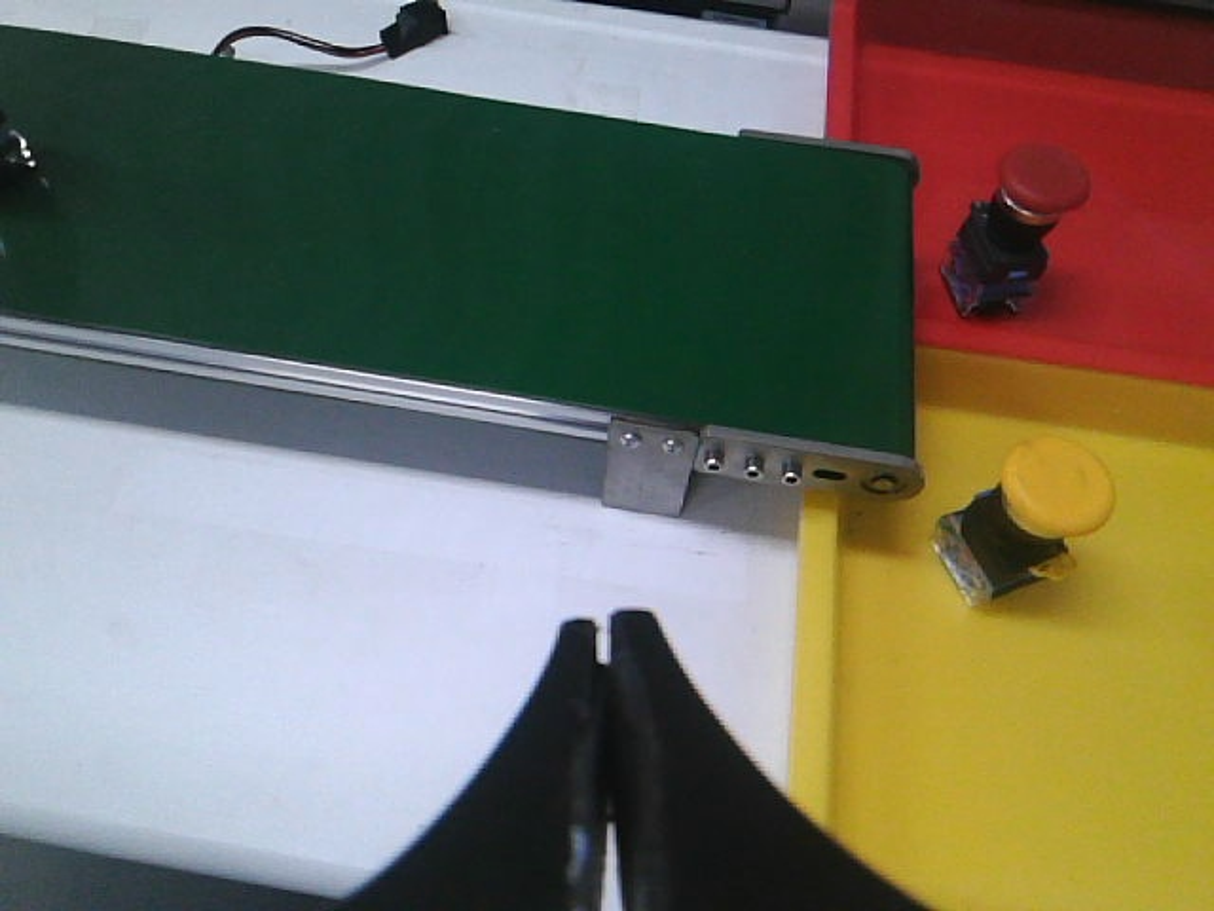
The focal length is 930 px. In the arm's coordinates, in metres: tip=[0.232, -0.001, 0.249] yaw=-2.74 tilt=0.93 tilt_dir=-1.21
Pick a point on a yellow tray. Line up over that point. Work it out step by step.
Yellow tray: pixel (1010, 754)
Where the gripper would land: (589, 909)
Error right in the picture: about 0.156 m
Error up in the picture: about 0.050 m
Picture right, in the arm's axes = (cos(yaw), sin(yaw)) = (cos(-2.74), sin(-2.74)) = (-0.920, -0.391)
Picture up, in the arm's axes = (-sin(yaw), cos(yaw)) = (0.391, -0.920)
Move = error right * picture right + error up * picture up = 0.156 * (-0.920, -0.391) + 0.050 * (0.391, -0.920) = (-0.124, -0.107) m
Target = tip + move = (0.232, -0.001) + (-0.124, -0.107) = (0.108, -0.108) m
Distance to move = sqrt((-0.124)^2 + (-0.107)^2) = 0.164 m
Lined up before moving (within 0.02 m)? 0.164 >= 0.02, so no
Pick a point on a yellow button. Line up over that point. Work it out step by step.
Yellow button: pixel (1055, 484)
Where the gripper would land: (589, 909)
Error right in the picture: about 0.160 m
Error up in the picture: about 0.123 m
Picture right, in the arm's axes = (cos(yaw), sin(yaw)) = (cos(-2.74), sin(-2.74)) = (-0.920, -0.391)
Picture up, in the arm's axes = (-sin(yaw), cos(yaw)) = (0.391, -0.920)
Move = error right * picture right + error up * picture up = 0.160 * (-0.920, -0.391) + 0.123 * (0.391, -0.920) = (-0.099, -0.176) m
Target = tip + move = (0.232, -0.001) + (-0.099, -0.176) = (0.133, -0.177) m
Distance to move = sqrt((-0.099)^2 + (-0.176)^2) = 0.202 m
Lined up before moving (within 0.02 m)? 0.202 >= 0.02, so no
